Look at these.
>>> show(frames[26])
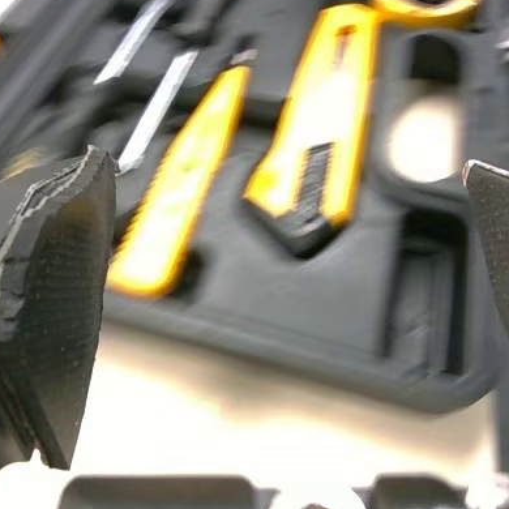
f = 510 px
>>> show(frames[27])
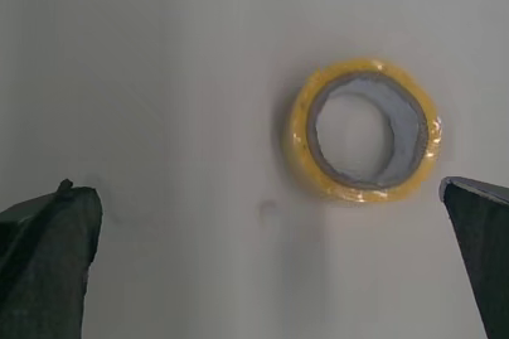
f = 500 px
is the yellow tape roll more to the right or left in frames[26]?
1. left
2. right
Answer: 2
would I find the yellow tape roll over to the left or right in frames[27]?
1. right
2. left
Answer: 1
